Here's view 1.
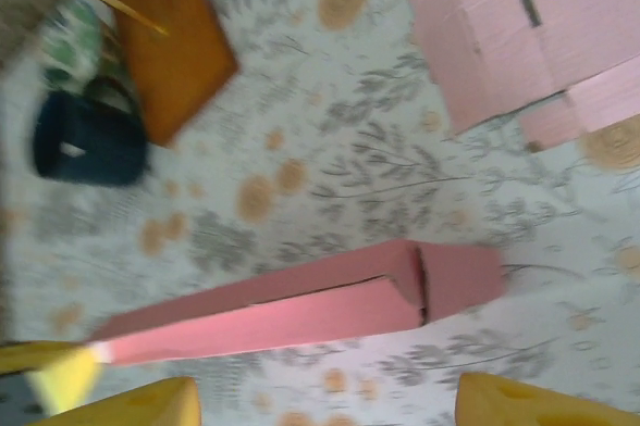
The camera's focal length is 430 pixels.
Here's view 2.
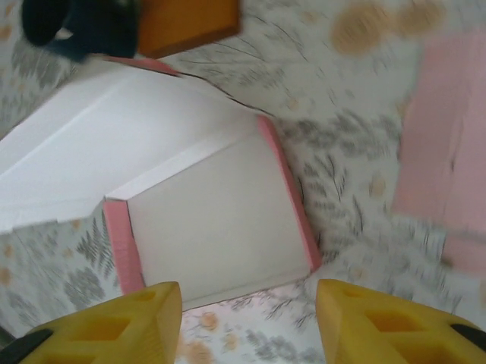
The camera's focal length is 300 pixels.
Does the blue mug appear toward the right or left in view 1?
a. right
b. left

b

